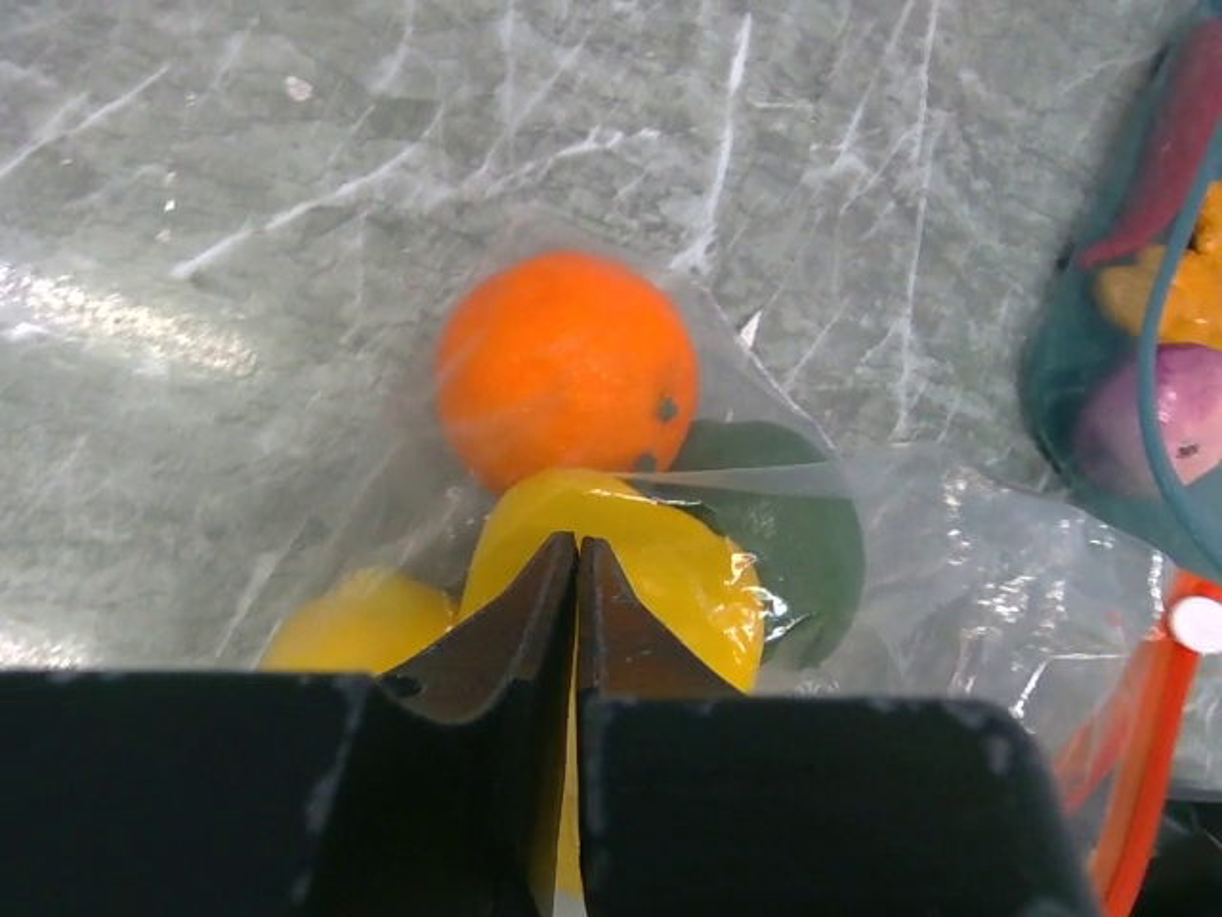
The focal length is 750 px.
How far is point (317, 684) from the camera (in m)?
0.035
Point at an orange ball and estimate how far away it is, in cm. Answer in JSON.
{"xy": [566, 358], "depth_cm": 21.8}
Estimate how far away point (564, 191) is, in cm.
25.9
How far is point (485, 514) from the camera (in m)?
0.253
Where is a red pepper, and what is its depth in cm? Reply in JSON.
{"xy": [1177, 148], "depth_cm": 38.3}
